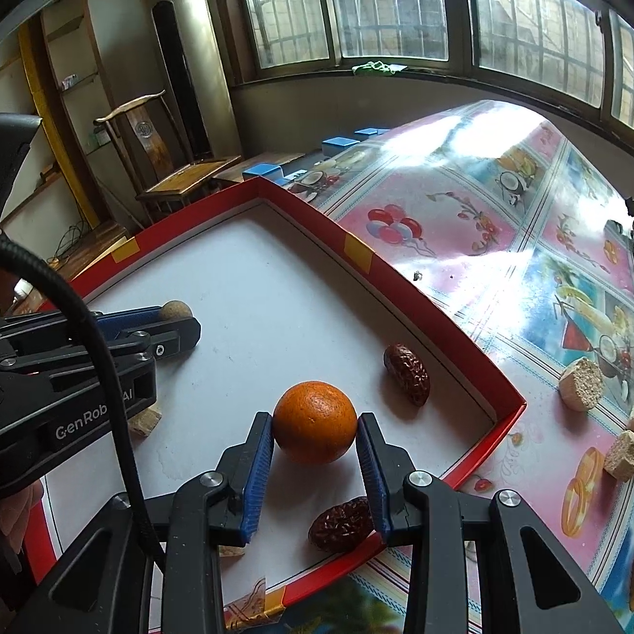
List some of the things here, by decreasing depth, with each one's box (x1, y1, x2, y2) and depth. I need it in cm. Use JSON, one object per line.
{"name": "wooden chair", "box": [94, 90, 240, 206], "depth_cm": 118.0}
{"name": "blue box", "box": [321, 137, 359, 157], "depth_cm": 30.6}
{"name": "blue box", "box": [242, 163, 283, 180], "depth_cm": 28.8}
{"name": "red and white tray", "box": [26, 178, 525, 612], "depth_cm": 18.5}
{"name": "round brown nut", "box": [383, 344, 430, 407], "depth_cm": 13.4}
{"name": "dried red date", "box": [308, 496, 374, 553], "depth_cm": 9.9}

